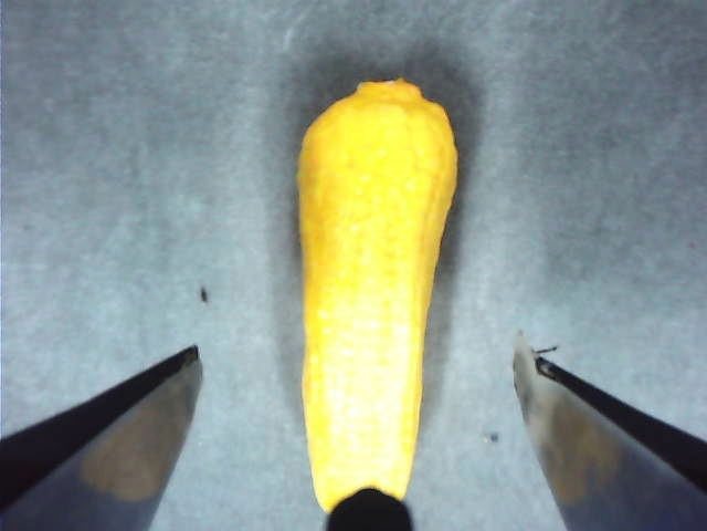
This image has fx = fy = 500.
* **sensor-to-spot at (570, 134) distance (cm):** 15.5
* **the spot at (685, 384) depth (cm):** 16.8
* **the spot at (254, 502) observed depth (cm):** 20.6
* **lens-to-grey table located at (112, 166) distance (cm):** 17.8
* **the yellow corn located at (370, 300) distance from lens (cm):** 14.1
